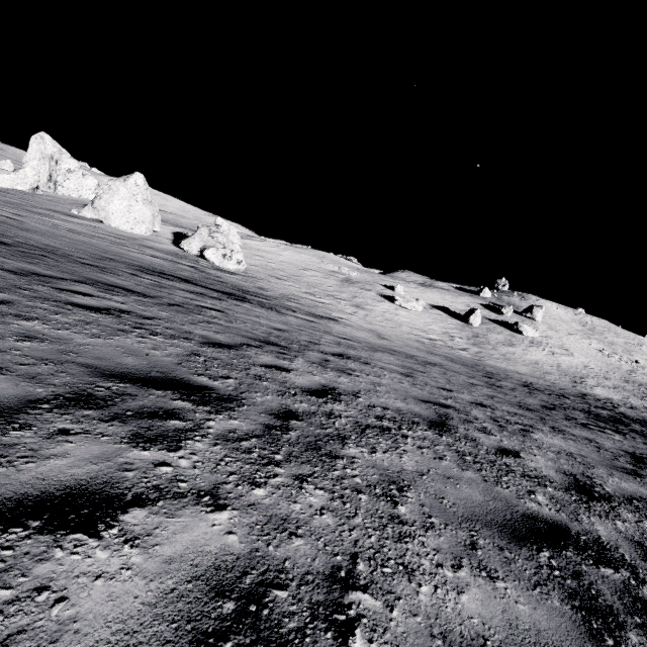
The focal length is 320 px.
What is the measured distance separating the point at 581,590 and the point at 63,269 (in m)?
10.5

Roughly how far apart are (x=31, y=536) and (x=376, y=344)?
48.1 ft

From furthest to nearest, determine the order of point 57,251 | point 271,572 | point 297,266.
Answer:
point 297,266 → point 57,251 → point 271,572

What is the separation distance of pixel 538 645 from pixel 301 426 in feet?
7.96

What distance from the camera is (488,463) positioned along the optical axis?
4527 millimetres

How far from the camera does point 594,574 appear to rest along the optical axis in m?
2.69

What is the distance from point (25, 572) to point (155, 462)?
0.91m

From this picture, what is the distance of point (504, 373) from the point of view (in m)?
23.6

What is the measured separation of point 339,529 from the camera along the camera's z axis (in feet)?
7.20

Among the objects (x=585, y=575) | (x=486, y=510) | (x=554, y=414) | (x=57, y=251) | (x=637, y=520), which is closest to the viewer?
(x=585, y=575)

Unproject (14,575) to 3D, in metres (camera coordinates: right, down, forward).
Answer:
(-1.23, 1.00, 1.29)

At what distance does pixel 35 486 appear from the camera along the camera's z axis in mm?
1712

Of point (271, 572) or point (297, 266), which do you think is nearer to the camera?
point (271, 572)

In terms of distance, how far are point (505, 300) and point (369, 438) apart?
245 ft

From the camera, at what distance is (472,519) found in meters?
2.92

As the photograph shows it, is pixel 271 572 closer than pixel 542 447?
Yes

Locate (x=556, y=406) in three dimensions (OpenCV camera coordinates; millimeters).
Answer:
(10113, 3619, 14039)

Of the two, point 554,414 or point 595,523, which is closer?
point 595,523

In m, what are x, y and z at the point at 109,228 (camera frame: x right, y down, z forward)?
(-15.64, -6.91, 23.66)

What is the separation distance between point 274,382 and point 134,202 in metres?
27.4

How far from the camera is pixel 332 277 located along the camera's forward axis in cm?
4034

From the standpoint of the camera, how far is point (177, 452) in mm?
2410

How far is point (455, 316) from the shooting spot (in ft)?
136
